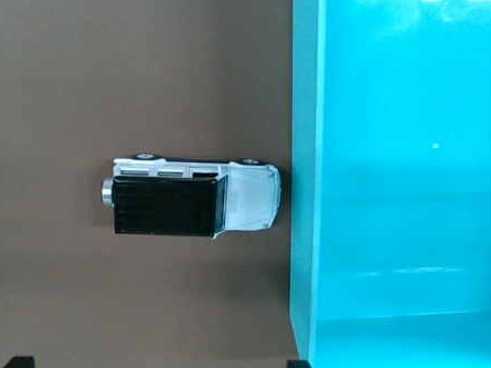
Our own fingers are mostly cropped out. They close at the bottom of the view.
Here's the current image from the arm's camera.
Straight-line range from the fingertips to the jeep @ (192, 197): 15.1 centimetres.
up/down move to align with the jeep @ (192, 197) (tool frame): 5.4 centimetres up.
